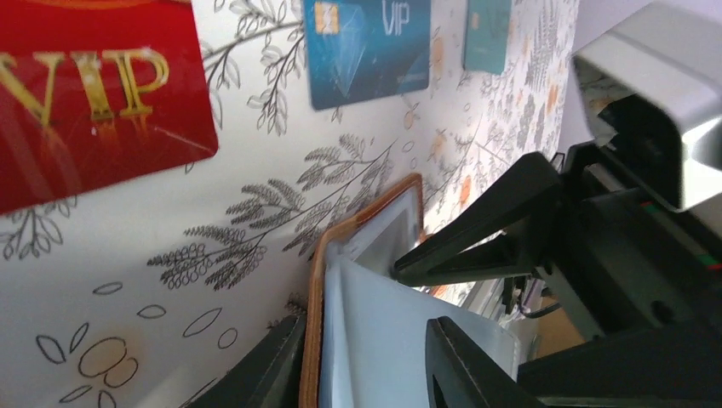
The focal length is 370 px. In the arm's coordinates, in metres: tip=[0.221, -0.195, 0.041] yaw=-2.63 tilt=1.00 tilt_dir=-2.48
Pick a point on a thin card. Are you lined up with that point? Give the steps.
Thin card: pixel (367, 34)
Spot straight below the gripper: (308, 310)
Offset right in the picture ≈ 0.053 m
Offset up in the picture ≈ 0.079 m
Picture right, in the arm's axes = (cos(yaw), sin(yaw)) = (cos(-2.63), sin(-2.63)) = (-0.872, -0.490)
Picture up, in the arm's axes = (-sin(yaw), cos(yaw)) = (0.490, -0.872)
Move = offset right × picture right + offset up × picture up = 0.053 × (-0.872, -0.490) + 0.079 × (0.490, -0.872) = (-0.008, -0.095) m
Goal = tip + move = (0.221, -0.195) + (-0.008, -0.095) = (0.213, -0.290) m
Distance to move = √((-0.008)² + (-0.095)²) = 0.095 m
Lined up (within 0.02 m)? 0.095 ≥ 0.02, so no
